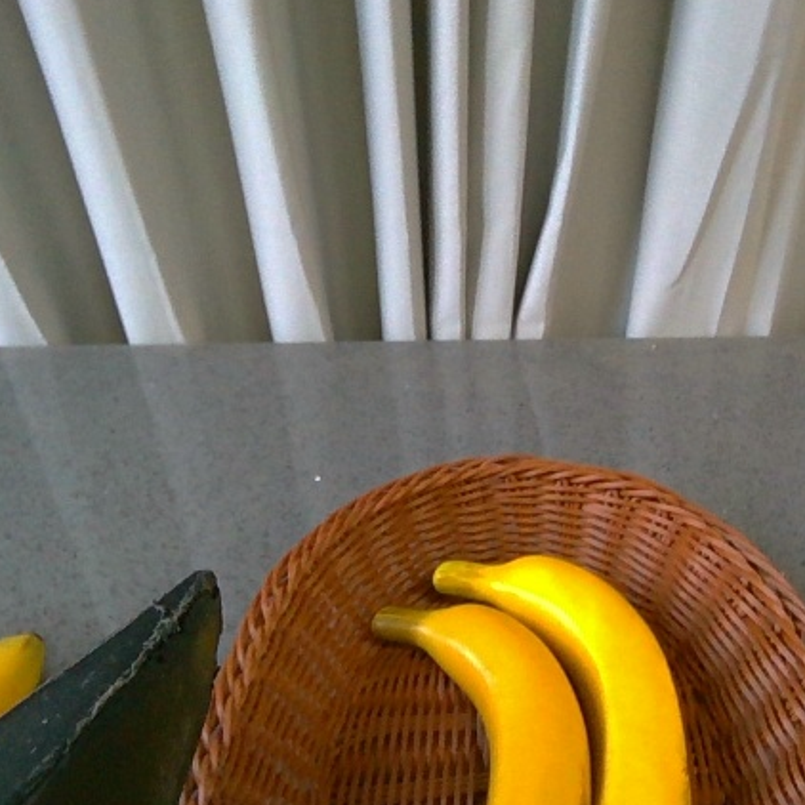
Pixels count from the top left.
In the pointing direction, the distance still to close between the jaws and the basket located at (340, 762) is 13 cm.
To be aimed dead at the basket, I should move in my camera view down.
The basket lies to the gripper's left.
